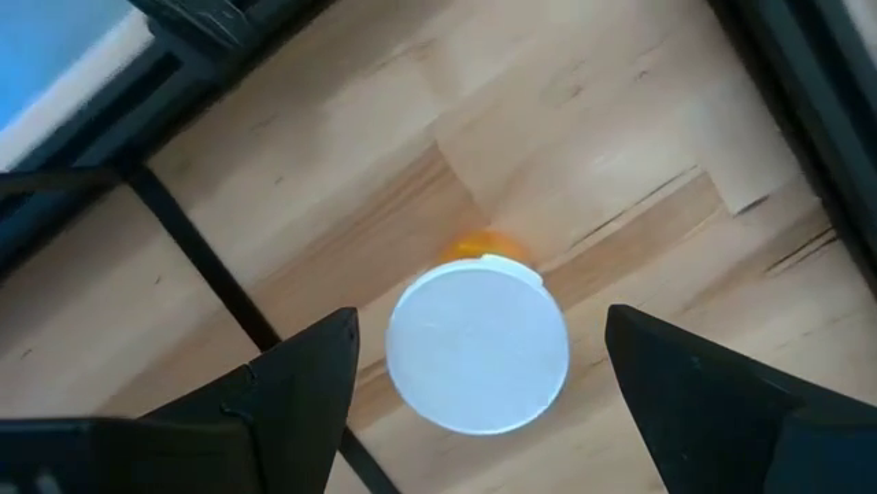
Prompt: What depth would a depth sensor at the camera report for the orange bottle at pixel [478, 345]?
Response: ~0.109 m

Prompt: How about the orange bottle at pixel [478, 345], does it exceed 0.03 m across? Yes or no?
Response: yes

